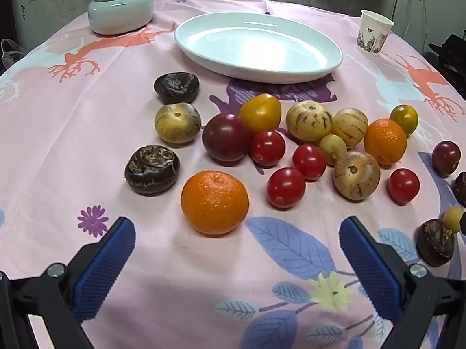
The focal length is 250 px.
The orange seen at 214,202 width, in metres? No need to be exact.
0.04 m

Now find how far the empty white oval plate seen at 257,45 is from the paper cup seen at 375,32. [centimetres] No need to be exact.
24 cm

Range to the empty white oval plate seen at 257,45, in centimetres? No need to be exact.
38 cm

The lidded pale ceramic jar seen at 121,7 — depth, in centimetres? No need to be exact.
37 cm

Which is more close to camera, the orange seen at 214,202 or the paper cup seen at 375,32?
the orange

